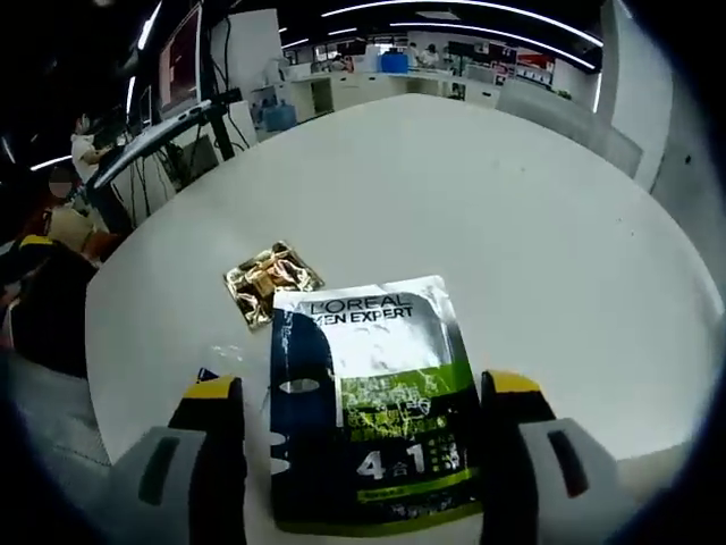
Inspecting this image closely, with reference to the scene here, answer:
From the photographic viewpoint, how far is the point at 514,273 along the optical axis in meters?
0.16

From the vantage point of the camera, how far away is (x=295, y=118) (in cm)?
279.2

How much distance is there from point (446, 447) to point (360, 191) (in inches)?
9.43

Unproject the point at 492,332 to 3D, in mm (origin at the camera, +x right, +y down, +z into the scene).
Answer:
(85, 39, 134)

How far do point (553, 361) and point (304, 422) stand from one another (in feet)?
0.52

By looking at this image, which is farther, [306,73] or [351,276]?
[306,73]

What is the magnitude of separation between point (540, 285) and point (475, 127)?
437mm

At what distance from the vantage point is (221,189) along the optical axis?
30.0 cm

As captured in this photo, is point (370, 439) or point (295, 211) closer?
point (370, 439)

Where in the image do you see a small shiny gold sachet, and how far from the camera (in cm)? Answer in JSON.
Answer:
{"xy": [272, 282], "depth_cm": 17.5}

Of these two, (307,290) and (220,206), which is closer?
(307,290)

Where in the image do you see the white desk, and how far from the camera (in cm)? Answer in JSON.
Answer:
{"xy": [488, 193], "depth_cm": 23.4}

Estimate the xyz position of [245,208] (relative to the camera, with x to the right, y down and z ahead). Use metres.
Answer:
(-0.135, -0.075, 0.251)

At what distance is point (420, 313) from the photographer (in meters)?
0.15

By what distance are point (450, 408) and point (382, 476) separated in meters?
0.05

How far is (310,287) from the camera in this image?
0.553 ft

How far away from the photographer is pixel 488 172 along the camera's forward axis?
26.9cm

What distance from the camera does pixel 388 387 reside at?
0.384 ft

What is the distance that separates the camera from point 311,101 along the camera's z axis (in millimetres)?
2810
